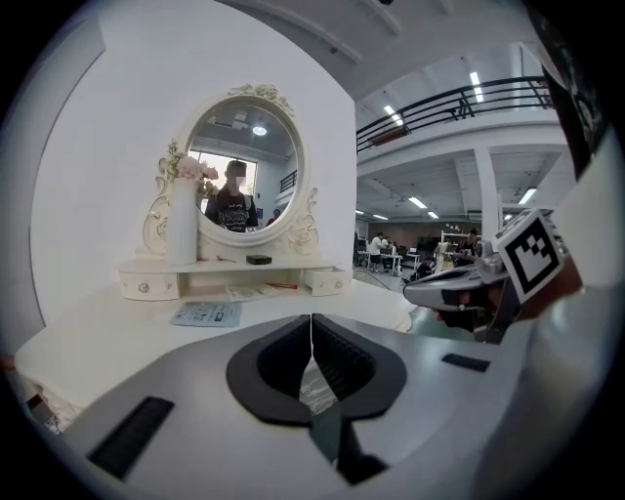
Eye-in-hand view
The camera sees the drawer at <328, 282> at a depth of 464 mm.
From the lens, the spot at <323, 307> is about 388 mm away.
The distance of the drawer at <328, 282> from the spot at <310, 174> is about 461 mm.
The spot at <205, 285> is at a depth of 419 mm.
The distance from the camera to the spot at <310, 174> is 606 mm.
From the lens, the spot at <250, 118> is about 468 mm away.
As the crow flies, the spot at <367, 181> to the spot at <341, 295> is 3673 mm.
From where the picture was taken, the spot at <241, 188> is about 505 mm away.
